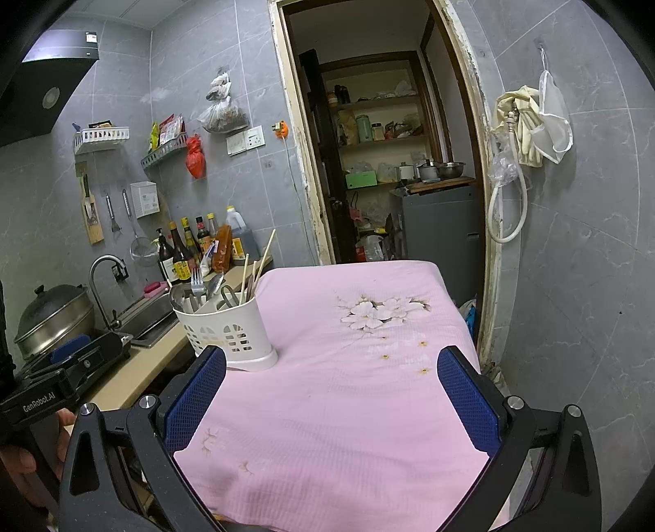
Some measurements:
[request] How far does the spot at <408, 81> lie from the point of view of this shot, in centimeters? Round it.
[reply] 165 centimeters
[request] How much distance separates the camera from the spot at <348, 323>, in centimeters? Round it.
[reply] 51 centimeters
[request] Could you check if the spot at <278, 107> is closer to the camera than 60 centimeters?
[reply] no
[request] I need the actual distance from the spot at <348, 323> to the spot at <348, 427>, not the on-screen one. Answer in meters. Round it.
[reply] 0.25 meters
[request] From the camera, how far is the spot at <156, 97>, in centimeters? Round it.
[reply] 83 centimeters
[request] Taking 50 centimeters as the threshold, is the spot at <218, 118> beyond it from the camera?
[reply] yes
